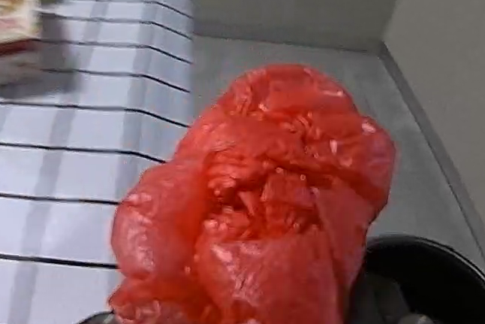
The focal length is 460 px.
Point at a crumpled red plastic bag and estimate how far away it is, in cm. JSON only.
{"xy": [256, 249], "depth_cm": 8.7}
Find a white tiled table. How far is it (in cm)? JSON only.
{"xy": [31, 152], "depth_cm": 24.7}
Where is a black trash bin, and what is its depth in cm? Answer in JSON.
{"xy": [451, 286], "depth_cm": 50.0}
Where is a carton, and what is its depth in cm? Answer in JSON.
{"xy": [6, 31], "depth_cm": 27.7}
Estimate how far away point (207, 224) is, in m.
0.096
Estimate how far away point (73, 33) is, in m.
0.346
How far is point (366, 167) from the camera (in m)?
0.113
